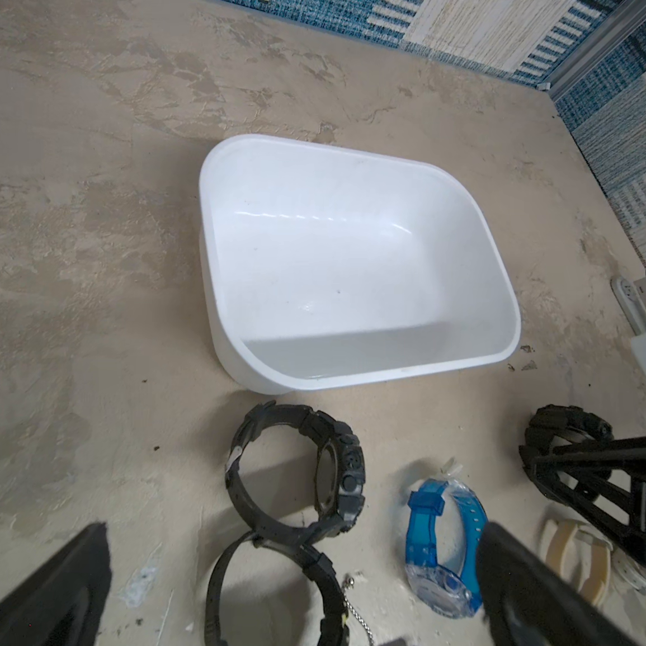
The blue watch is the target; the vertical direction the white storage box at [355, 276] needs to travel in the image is down.
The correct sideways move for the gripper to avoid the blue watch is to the left.
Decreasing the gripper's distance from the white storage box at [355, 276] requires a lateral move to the right.
